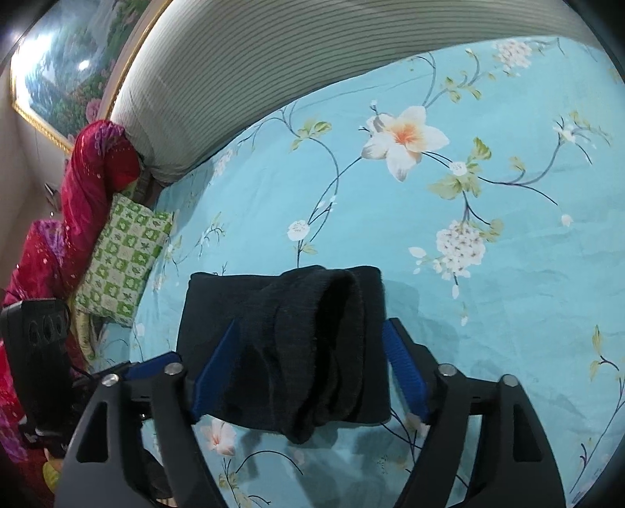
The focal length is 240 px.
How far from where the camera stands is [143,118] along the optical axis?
40.0 centimetres

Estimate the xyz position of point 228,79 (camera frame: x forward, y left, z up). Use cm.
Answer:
(33.2, 15.0, 32.7)

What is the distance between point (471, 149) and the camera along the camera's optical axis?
0.605ft

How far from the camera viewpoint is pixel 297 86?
339 mm

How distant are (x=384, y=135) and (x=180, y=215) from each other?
48.7cm

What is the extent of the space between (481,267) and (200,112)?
0.542 m

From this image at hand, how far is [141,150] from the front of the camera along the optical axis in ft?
1.654

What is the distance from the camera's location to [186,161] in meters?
0.545

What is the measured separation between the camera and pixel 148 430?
0.238 m

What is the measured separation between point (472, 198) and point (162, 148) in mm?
678

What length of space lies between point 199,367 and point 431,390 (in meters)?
0.084

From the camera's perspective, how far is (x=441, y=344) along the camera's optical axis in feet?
0.492

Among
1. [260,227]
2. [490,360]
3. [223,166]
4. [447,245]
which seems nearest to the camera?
[490,360]

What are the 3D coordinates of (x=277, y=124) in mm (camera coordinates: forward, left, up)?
(354, 54, 222)

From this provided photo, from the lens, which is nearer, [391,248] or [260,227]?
[391,248]

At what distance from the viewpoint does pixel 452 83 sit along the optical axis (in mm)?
205

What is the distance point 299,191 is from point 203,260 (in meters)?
0.210

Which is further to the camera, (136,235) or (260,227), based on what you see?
(136,235)

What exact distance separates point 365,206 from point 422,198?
0.060 meters

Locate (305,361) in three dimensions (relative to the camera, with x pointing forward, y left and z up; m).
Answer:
(0.126, 0.003, -0.057)

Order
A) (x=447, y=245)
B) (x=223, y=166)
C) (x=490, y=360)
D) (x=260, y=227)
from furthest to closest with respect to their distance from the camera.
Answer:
(x=223, y=166) > (x=260, y=227) > (x=447, y=245) > (x=490, y=360)

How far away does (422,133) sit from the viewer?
0.740 feet

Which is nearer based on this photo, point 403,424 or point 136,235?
point 403,424
